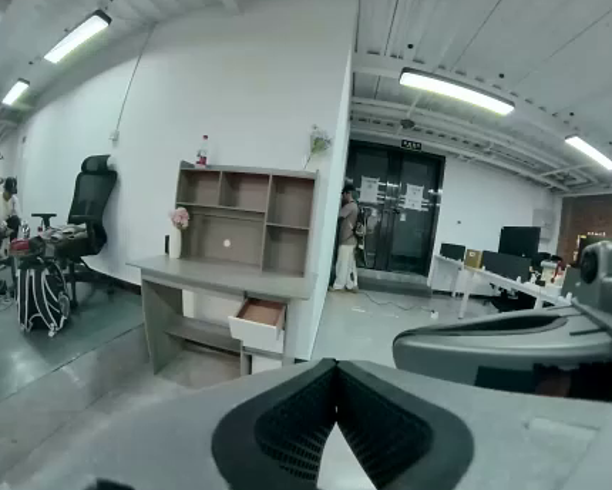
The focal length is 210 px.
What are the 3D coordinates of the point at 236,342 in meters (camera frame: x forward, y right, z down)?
(1.224, -0.430, 0.585)

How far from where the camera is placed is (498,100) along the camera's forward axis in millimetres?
1264

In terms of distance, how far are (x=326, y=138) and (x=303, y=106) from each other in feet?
1.082

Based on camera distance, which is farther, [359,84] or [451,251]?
[451,251]

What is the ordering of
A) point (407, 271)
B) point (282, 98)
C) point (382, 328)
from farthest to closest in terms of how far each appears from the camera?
point (407, 271) → point (382, 328) → point (282, 98)

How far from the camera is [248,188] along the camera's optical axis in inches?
52.15

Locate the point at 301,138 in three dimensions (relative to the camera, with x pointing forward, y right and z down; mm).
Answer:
(1246, -39, -639)

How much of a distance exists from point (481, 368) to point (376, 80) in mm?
2998

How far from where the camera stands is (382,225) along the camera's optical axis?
356.0 cm

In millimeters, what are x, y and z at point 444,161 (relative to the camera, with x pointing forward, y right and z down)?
(3162, 2341, -1488)

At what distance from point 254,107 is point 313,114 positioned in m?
0.396

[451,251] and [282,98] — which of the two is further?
[451,251]

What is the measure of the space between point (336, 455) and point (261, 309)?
2.640ft

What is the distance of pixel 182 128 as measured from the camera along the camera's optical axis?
138.5cm

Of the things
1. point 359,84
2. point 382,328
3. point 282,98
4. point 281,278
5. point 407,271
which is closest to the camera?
point 281,278

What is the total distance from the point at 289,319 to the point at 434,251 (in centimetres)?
328.6

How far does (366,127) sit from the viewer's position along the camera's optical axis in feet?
10.339

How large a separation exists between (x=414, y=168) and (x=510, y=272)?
2.413 metres

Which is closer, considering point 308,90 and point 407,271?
point 308,90

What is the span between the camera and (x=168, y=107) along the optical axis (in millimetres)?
1399

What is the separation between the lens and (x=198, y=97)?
4.420ft

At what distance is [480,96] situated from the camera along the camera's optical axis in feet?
4.348

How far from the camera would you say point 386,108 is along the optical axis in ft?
8.099
